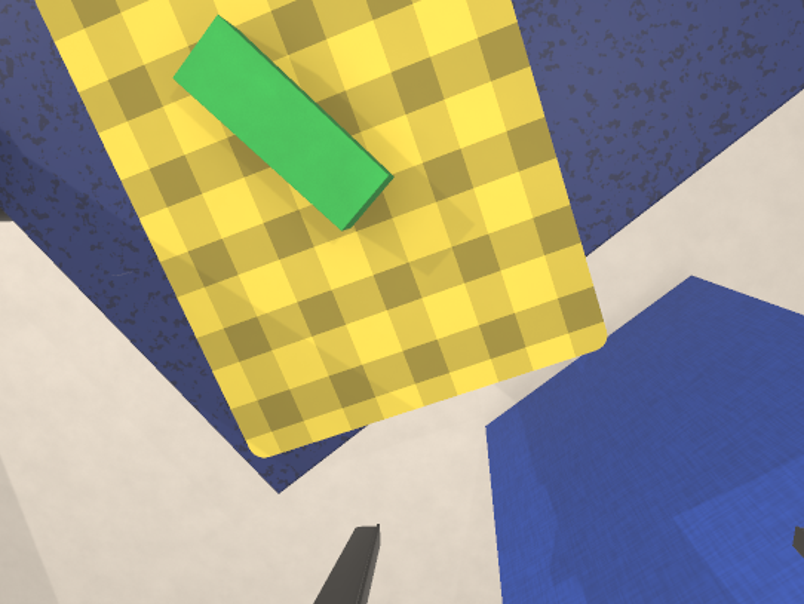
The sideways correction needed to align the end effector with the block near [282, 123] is fourteen centimetres left.
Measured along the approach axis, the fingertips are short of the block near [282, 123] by twenty-five centimetres.
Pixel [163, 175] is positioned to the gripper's left.
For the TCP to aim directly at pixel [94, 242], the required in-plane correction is twenty-eight centimetres left and five centimetres up.
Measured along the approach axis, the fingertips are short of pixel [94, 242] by twenty-nine centimetres.
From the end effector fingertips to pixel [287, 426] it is thirty-four centimetres.
